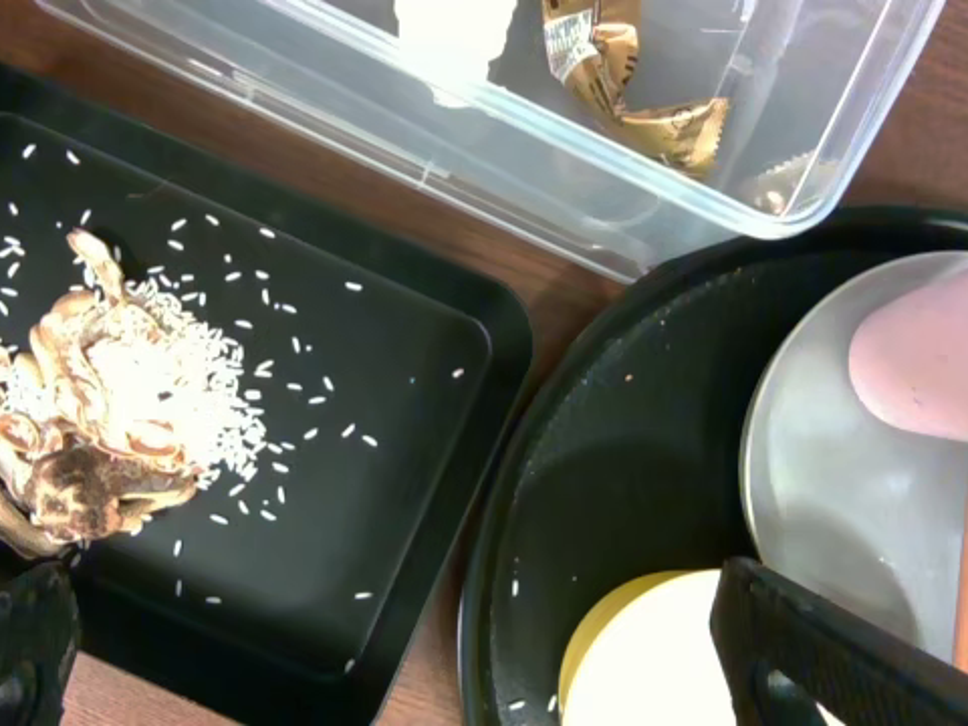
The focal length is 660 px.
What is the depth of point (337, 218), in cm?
26.4
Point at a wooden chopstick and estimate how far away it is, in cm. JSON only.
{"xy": [966, 624], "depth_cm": 27.6}
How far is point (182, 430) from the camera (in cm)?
27.5
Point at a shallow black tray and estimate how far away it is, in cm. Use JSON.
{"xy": [616, 491], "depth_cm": 28.5}
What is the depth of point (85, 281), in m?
0.28
